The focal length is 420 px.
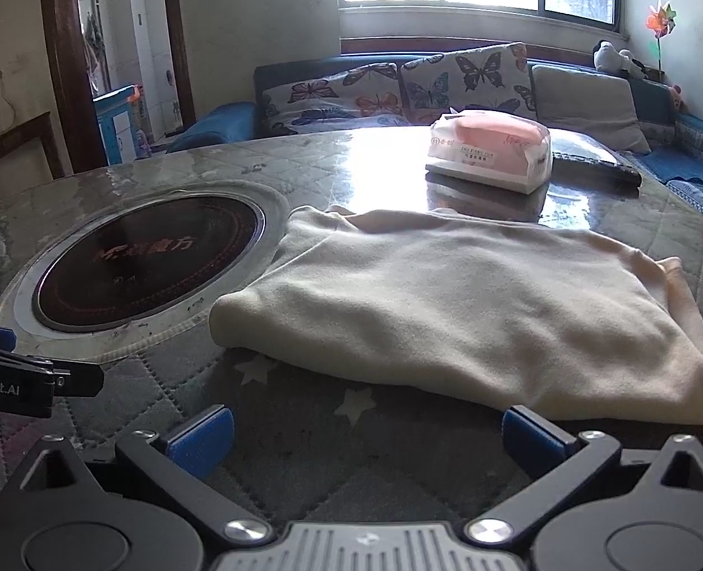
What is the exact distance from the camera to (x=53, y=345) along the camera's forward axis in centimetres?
24.5

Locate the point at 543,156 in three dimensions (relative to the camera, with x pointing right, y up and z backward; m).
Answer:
(0.188, 0.129, -0.367)

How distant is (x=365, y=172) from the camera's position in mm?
452

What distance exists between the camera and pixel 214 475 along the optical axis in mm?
160

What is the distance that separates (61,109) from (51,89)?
0.476 ft

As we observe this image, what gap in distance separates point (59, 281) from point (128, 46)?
418.4 cm

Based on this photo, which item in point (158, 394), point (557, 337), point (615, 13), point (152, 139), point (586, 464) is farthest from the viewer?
point (152, 139)

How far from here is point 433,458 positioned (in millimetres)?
161

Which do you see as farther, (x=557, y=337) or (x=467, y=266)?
(x=467, y=266)

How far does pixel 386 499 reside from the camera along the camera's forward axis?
14.7cm

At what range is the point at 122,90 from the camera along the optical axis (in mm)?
2774

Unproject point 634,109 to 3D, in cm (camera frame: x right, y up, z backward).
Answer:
(144.2, 94.0, -165.1)

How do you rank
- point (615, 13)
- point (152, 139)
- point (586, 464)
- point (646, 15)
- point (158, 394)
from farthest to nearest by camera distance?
point (152, 139) > point (615, 13) > point (646, 15) > point (158, 394) > point (586, 464)

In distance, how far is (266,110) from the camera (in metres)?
1.717

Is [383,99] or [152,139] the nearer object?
[383,99]

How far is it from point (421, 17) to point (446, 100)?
97.2cm

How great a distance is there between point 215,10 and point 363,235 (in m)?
2.015

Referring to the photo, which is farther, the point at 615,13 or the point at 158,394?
the point at 615,13

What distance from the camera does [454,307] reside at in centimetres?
21.2

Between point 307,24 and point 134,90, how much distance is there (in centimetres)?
214.2

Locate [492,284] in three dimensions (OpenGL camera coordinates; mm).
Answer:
(77, 1, -219)

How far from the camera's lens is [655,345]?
0.164 meters

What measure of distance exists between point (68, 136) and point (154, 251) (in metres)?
2.355
